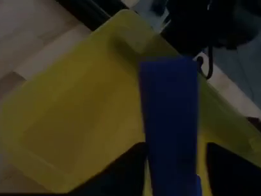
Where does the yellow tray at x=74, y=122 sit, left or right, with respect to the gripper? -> left
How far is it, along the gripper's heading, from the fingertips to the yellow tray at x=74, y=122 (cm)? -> 8.6
